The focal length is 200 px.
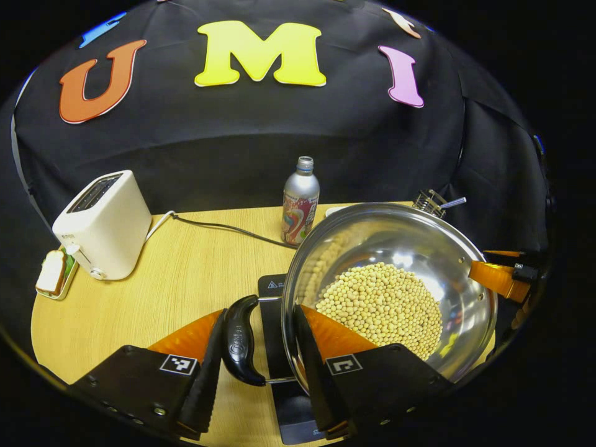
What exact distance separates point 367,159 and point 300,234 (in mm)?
394

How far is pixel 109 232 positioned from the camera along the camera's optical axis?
20.8cm

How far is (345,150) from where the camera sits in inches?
21.68

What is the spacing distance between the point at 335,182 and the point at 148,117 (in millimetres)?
578

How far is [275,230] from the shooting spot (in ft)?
1.346

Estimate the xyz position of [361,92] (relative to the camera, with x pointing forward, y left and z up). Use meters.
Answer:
(0.432, -0.200, 0.423)

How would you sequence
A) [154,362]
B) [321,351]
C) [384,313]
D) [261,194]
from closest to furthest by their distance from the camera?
[154,362] → [321,351] → [384,313] → [261,194]

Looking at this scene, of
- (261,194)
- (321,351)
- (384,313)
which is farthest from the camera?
(261,194)

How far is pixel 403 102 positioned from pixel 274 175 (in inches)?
20.15

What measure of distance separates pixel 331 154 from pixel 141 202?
0.523m

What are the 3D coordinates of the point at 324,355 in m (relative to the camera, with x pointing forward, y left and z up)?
(0.076, -0.016, -0.072)

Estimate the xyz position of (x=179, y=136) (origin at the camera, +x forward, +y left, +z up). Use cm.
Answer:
(38.1, 28.2, 24.8)

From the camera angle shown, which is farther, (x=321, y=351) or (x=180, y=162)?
(x=180, y=162)

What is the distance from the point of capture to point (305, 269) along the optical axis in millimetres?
165

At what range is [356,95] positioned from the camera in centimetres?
43.9

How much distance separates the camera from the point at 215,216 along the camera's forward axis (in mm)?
425

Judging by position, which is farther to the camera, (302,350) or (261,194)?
(261,194)

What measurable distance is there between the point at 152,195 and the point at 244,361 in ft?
1.798

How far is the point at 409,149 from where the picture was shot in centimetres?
55.2

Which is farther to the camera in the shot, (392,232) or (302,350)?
(392,232)

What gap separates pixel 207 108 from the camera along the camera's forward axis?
1.205 feet

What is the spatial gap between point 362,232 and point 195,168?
17.43 inches

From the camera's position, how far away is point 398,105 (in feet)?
1.506
